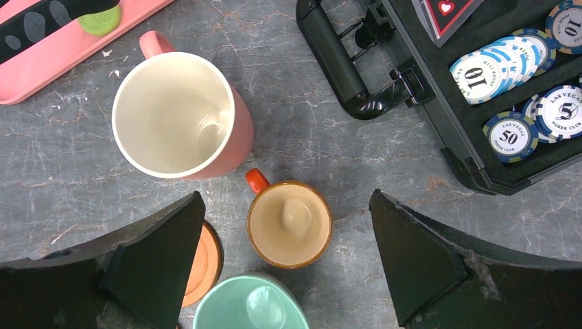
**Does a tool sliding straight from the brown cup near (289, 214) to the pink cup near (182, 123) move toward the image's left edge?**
yes

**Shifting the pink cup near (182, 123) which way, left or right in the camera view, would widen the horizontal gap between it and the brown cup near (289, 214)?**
left

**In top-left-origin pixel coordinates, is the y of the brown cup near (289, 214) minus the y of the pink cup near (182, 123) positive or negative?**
positive

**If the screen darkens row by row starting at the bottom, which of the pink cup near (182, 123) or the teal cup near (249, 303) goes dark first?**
the teal cup

